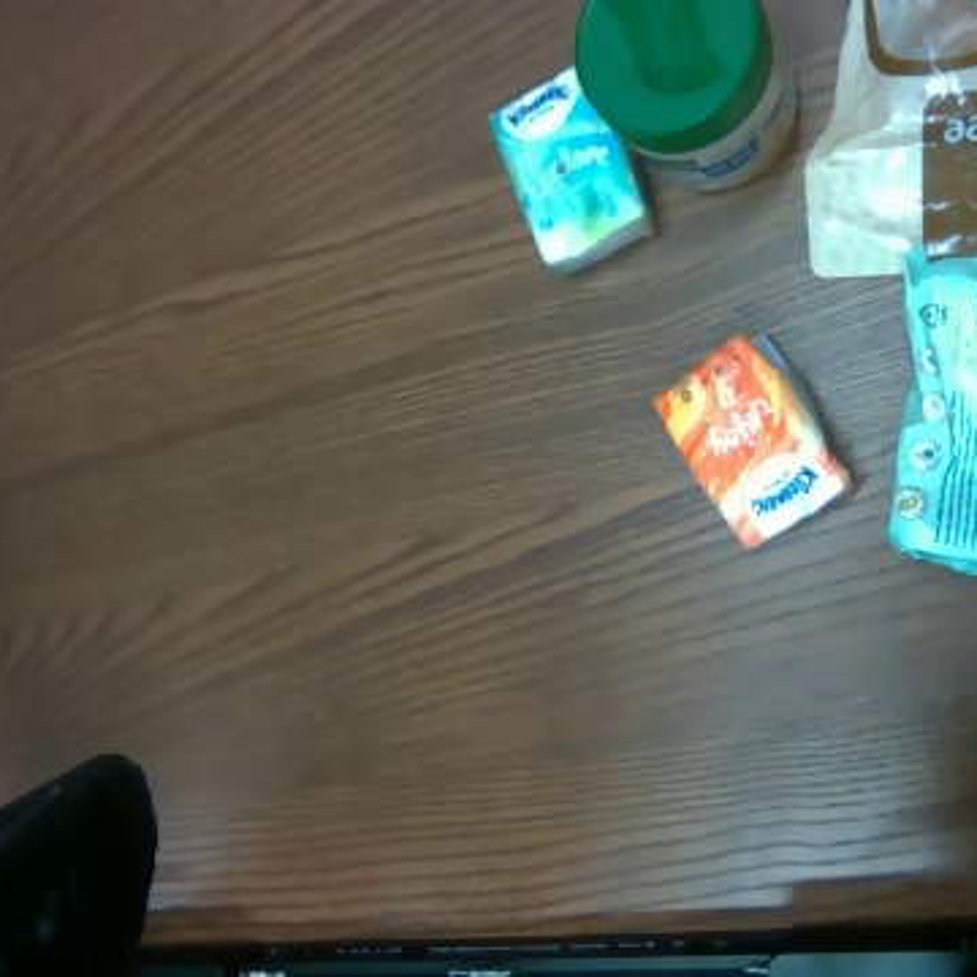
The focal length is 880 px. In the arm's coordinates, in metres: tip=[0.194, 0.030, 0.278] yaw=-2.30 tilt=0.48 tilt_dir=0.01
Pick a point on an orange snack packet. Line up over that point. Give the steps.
Orange snack packet: at (736, 411)
Going straight down, the gripper lands at: (844, 517)
Gap right in the picture ≈ -0.040 m
Gap up in the picture ≈ 0.043 m
Picture right, in the arm's axes = (cos(yaw), sin(yaw)) = (cos(-2.30), sin(-2.30)) = (-0.666, -0.746)
Picture up, in the arm's axes = (-sin(yaw), cos(yaw)) = (0.746, -0.666)
Move = gap right · picture right + gap up · picture up = -0.040 · (-0.666, -0.746) + 0.043 · (0.746, -0.666) = (0.059, 0.001) m
Target = tip + move = (0.194, 0.030) + (0.059, 0.001) = (0.253, 0.031) m
Distance to move = √(0.059² + 0.001²) = 0.059 m
Lined up already (within 0.02 m)? 0.059 ≥ 0.02, so no
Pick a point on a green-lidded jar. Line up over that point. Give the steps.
Green-lidded jar: at (687, 80)
Going straight down, the gripper lands at: (844, 517)
Gap right in the picture ≈ -0.047 m
Gap up in the picture ≈ 0.154 m
Picture right, in the arm's axes = (cos(yaw), sin(yaw)) = (cos(-2.30), sin(-2.30)) = (-0.666, -0.746)
Picture up, in the arm's axes = (-sin(yaw), cos(yaw)) = (0.746, -0.666)
Move = gap right · picture right + gap up · picture up = -0.047 · (-0.666, -0.746) + 0.154 · (0.746, -0.666) = (0.146, -0.068) m
Target = tip + move = (0.194, 0.030) + (0.146, -0.068) = (0.340, -0.038) m
Distance to move = √(0.146² + (-0.068)²) = 0.161 m
Lined up already (within 0.02 m)? 0.161 ≥ 0.02, so no
